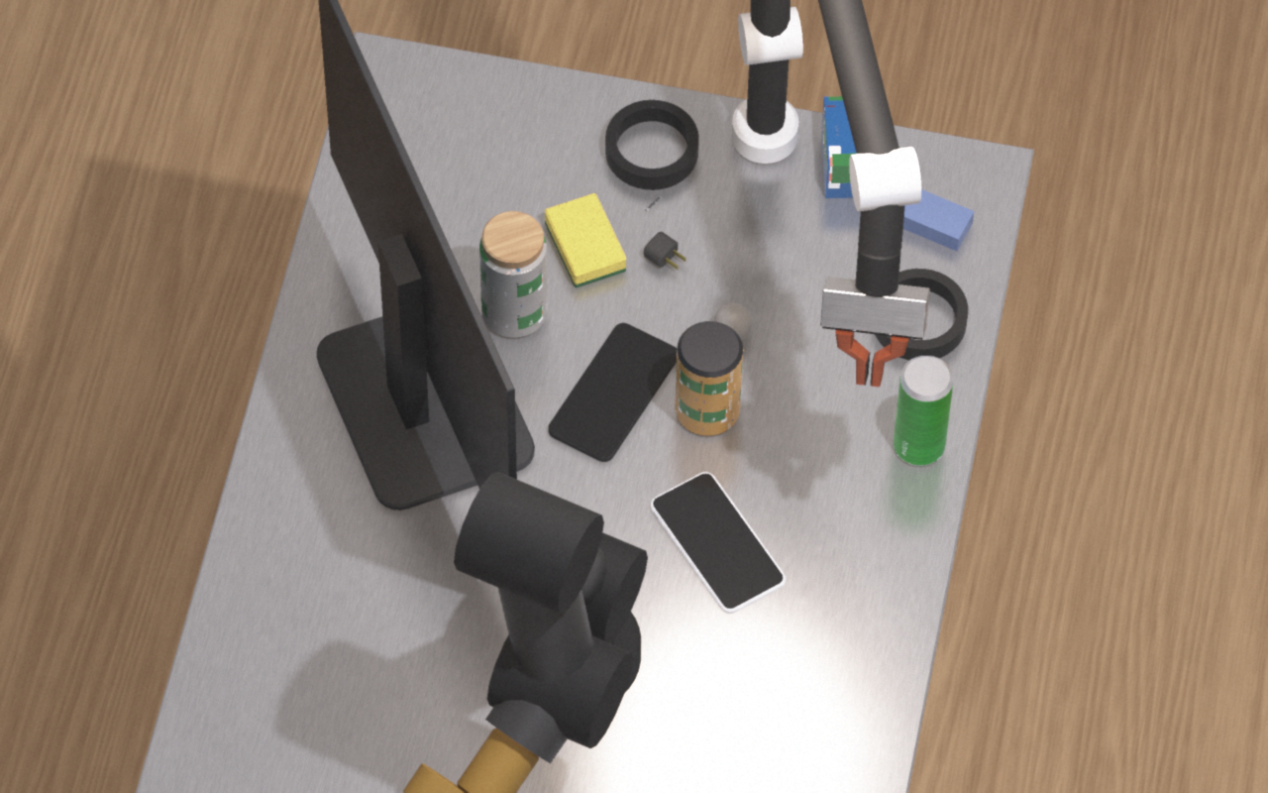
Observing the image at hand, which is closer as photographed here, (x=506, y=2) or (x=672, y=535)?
(x=672, y=535)

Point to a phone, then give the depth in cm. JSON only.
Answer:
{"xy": [717, 542], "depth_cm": 486.6}

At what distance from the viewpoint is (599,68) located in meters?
6.311

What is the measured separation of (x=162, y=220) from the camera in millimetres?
6183

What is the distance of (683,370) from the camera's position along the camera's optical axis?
4852mm

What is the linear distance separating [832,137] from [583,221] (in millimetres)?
273

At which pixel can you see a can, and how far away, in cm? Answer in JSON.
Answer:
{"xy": [922, 410], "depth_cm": 482.7}

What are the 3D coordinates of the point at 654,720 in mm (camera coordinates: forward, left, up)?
(4771, -20, -317)

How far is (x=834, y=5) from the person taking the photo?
4.544m

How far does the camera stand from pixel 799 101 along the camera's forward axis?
628.7 centimetres

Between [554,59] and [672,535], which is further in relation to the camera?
[554,59]

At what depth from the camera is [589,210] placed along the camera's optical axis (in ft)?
16.565

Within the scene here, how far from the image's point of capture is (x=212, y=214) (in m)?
6.189

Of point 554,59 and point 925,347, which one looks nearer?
point 925,347

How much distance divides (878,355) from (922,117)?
1.721 m

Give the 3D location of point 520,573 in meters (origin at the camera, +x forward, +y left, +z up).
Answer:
(4.387, 0.102, -0.159)

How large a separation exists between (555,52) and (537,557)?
2.035m

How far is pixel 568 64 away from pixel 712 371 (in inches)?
60.66

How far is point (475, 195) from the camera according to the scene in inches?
200.33
